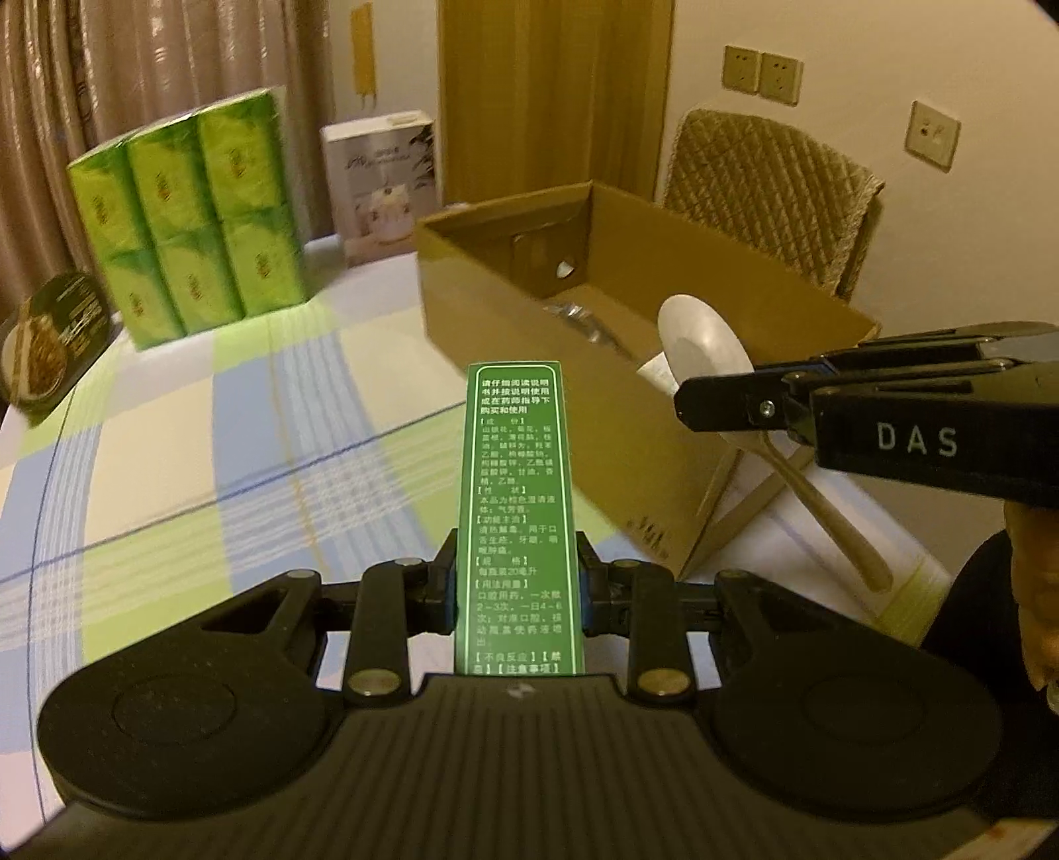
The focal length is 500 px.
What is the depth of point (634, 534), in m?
0.308
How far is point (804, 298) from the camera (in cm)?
33.9
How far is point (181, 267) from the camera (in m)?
0.440
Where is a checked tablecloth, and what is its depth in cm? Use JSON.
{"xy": [199, 424], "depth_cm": 39.1}
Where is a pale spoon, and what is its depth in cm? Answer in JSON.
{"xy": [705, 351], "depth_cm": 16.1}
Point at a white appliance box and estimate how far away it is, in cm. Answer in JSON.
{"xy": [384, 179], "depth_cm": 54.4}
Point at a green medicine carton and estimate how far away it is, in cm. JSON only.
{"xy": [520, 490], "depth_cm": 12.9}
